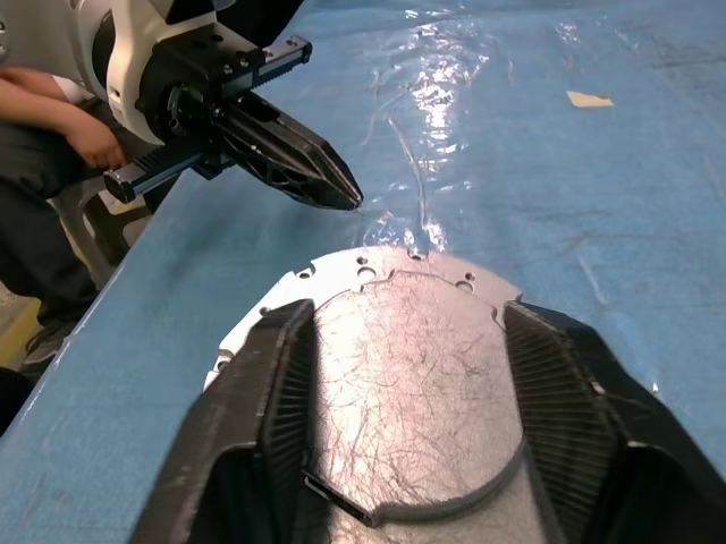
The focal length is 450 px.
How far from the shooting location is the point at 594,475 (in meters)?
0.066

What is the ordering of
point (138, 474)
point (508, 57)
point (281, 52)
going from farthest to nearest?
point (508, 57) > point (281, 52) > point (138, 474)

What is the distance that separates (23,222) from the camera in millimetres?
852

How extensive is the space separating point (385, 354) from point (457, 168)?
0.602 ft

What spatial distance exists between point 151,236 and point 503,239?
0.637 ft

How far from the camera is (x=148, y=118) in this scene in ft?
0.646

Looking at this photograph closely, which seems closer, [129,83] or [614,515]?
[614,515]

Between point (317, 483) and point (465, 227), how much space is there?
0.530ft

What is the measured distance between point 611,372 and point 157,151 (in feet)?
0.601

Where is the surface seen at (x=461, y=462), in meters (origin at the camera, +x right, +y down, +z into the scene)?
(0.019, 0.034, 0.081)

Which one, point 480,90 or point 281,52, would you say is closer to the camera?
point 281,52

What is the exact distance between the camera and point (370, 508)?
0.250 ft

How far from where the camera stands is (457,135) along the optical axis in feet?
0.933

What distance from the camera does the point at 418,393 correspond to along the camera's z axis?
91 millimetres

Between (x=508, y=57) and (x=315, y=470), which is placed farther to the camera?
(x=508, y=57)

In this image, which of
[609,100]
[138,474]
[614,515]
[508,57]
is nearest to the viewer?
[614,515]

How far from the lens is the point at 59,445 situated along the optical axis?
169 millimetres

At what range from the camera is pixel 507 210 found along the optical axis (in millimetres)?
223

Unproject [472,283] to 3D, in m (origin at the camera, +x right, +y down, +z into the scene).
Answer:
(0.029, 0.002, 0.114)

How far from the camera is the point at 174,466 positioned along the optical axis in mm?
61

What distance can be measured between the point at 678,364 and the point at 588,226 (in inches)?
3.01

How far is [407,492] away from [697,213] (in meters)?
0.204

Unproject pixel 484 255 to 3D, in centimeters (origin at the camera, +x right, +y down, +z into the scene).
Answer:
(5.7, -0.8, 20.3)
